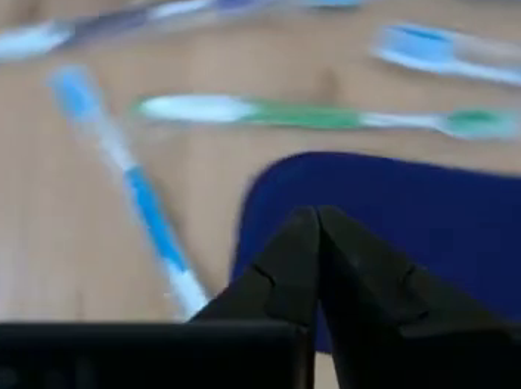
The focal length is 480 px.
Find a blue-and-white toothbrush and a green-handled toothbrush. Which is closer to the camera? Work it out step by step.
Blue-and-white toothbrush: at (73, 80), depth: about 27.6 cm
Green-handled toothbrush: at (473, 124), depth: about 22.1 cm
Compare the depths: 22.1 < 27.6
Closer to the camera: green-handled toothbrush
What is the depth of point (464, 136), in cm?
22.1
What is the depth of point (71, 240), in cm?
27.3
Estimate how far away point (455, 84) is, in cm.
22.3
